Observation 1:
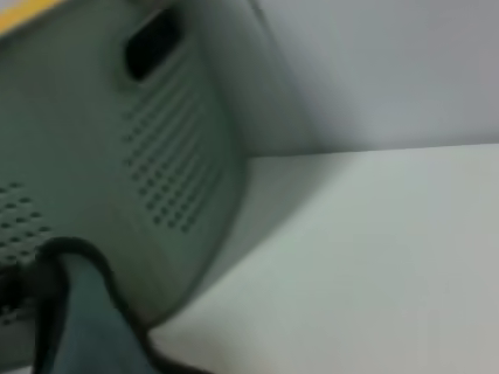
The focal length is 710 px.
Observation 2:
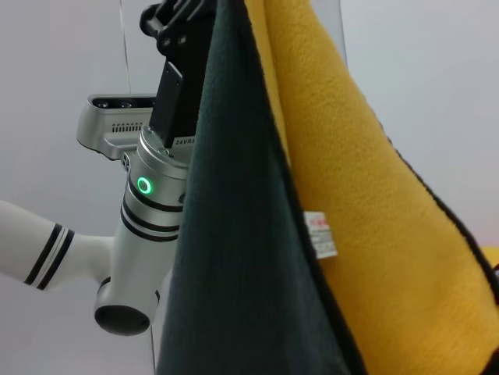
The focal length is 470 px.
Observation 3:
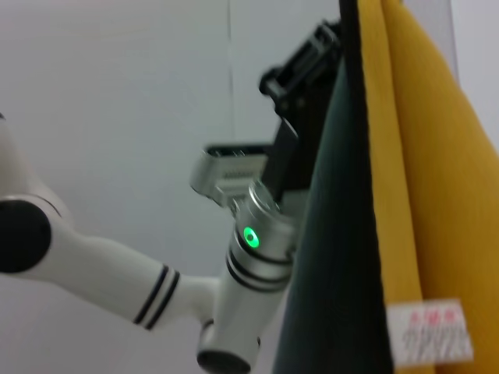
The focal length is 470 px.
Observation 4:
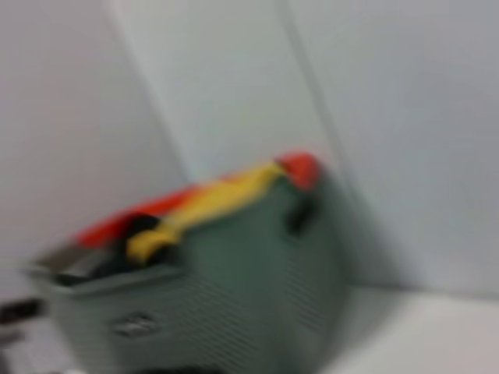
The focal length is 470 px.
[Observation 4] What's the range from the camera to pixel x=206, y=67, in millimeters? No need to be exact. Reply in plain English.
Pixel x=206, y=67 lies at roughly 817 millimeters from the camera.
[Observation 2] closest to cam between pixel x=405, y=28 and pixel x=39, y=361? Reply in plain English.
Between pixel x=405, y=28 and pixel x=39, y=361, the one that comes first in depth is pixel x=39, y=361.
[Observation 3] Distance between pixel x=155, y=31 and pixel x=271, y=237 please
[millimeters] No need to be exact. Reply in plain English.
From pixel x=155, y=31 to pixel x=271, y=237 it is 494 millimeters.
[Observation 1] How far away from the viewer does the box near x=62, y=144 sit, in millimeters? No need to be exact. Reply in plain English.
The camera sees the box near x=62, y=144 at a depth of 401 millimeters.
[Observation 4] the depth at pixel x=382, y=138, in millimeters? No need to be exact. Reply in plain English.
Pixel x=382, y=138 is at a depth of 608 millimeters.
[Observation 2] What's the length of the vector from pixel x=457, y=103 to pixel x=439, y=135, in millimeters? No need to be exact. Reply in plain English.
In the real scene, pixel x=457, y=103 and pixel x=439, y=135 are separated by 58 millimeters, point to point.
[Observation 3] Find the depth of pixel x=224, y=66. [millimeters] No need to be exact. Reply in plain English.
Judging by eye, pixel x=224, y=66 is 773 millimeters from the camera.
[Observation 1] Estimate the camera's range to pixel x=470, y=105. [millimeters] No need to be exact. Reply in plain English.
Pixel x=470, y=105 sits 479 millimeters from the camera.
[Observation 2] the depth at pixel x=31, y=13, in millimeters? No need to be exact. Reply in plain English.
The distance from the camera to pixel x=31, y=13 is 703 millimeters.
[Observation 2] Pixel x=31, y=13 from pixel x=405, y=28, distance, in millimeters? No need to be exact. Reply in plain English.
Pixel x=405, y=28 lies at a distance from pixel x=31, y=13 of about 603 millimeters.
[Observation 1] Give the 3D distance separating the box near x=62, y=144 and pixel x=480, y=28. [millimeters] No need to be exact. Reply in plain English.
Going straight from the box near x=62, y=144 to pixel x=480, y=28 covers 258 millimeters.
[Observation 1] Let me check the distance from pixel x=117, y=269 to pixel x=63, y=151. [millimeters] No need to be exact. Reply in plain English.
Pixel x=117, y=269 and pixel x=63, y=151 sit about 83 millimeters from each other.
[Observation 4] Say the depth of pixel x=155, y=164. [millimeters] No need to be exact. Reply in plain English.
From where the picture was taken, pixel x=155, y=164 is about 989 millimeters away.
